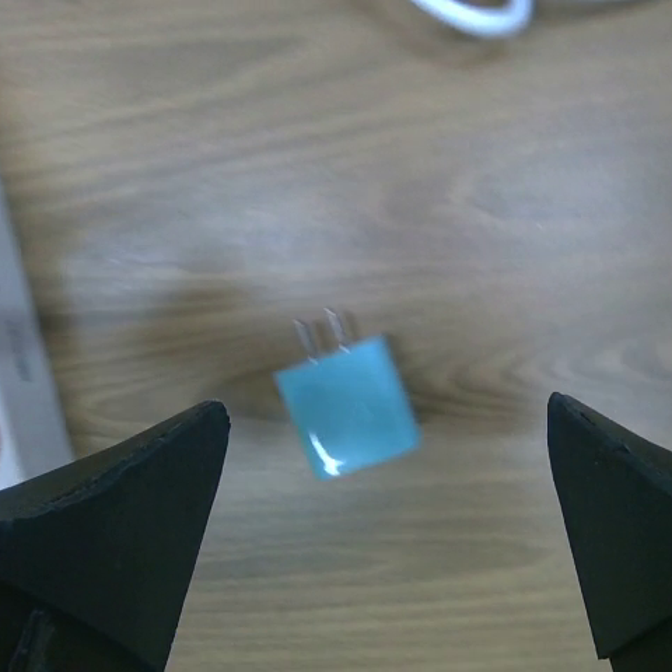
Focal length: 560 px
<question>In the photo, does the white power strip appear to the left of the hand? Return a boolean.</question>
<answer>true</answer>
<question>Would the gripper have to move left or right to meet the teal plug?</question>
<answer>left</answer>
<question>What is the projected distance from the fingertips to the white power strip along the approach direction?</question>
<answer>~24 mm</answer>
